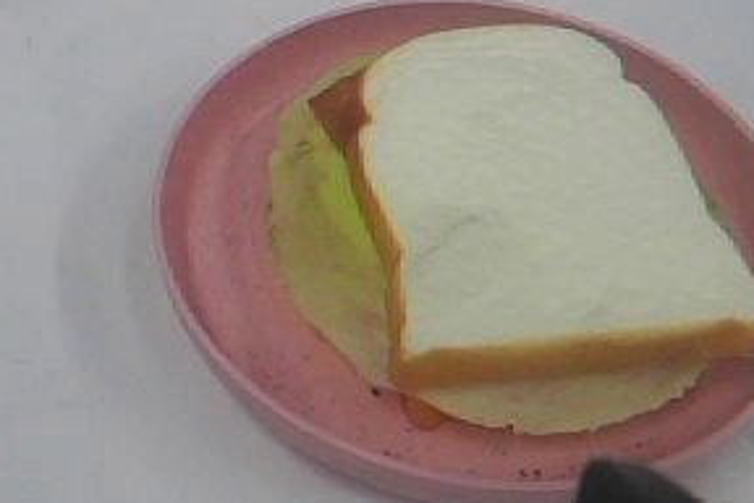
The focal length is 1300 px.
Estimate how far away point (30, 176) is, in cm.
48.5
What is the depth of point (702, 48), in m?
0.528
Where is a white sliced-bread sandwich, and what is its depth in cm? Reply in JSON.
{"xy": [551, 242], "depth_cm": 39.8}
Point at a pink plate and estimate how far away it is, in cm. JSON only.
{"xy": [297, 383], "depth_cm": 41.8}
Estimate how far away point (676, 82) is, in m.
0.466
